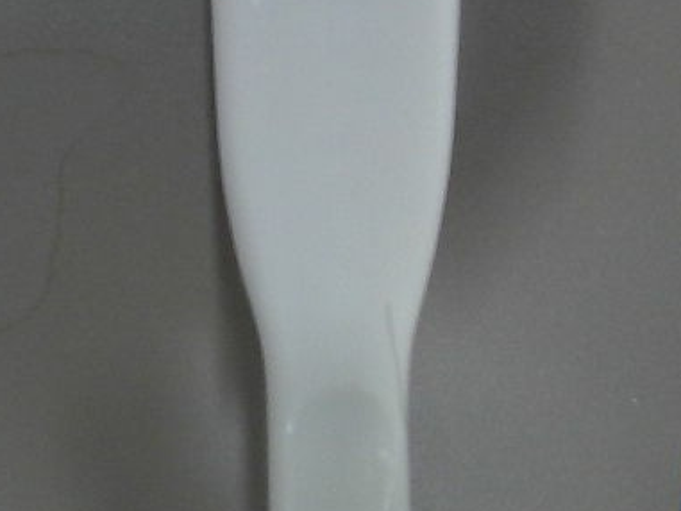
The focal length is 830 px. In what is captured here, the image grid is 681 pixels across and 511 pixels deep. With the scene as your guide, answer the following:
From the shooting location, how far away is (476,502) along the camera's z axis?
0.226 metres

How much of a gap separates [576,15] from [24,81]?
12.6 centimetres

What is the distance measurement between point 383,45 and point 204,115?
0.048m

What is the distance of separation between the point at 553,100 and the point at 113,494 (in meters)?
0.148

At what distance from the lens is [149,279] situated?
19.9cm

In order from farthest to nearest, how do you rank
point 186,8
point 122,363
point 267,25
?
point 122,363
point 186,8
point 267,25

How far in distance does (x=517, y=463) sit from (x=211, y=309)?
0.091m

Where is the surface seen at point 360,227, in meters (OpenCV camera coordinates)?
(0.004, -0.006, 0.169)

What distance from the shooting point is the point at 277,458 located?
6.86 inches

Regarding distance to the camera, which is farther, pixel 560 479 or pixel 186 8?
pixel 560 479

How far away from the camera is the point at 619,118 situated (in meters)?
0.200

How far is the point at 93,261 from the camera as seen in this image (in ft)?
0.642

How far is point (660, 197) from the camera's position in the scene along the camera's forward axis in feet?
0.678

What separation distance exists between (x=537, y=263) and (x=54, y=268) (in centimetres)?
11.8

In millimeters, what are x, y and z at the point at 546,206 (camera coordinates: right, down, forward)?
(49, -12, 204)

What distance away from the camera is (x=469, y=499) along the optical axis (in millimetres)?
225

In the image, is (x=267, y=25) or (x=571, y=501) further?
(x=571, y=501)

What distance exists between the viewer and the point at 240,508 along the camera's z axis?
0.219 metres

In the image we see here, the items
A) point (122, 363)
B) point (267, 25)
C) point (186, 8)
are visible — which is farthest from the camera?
point (122, 363)

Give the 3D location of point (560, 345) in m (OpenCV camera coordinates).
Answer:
(0.055, 0.023, 0.215)

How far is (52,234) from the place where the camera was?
0.632 ft

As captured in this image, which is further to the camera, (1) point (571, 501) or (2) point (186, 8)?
(1) point (571, 501)

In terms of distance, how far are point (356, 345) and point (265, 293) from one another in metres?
0.022
